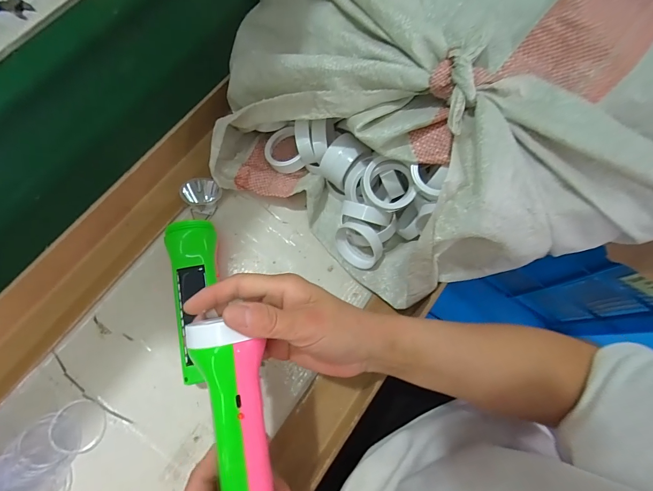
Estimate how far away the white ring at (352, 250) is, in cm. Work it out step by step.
Edges: (359, 223), (359, 269)
Real size ≈ 4.9 cm
Size in pixels = 269 - 223 = 46 px
Focal length ≈ 350 px
Depth = focal length · real size / size in pixels = 350 · 4.9 / 46 = 37.3 cm
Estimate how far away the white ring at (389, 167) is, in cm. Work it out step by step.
Edges: (386, 158), (387, 211)
Real size ≈ 5.1 cm
Size in pixels = √((387 - 386)² + (211 - 158)²) = 53 px
Depth = focal length · real size / size in pixels = 350 · 5.1 / 53 = 33.7 cm
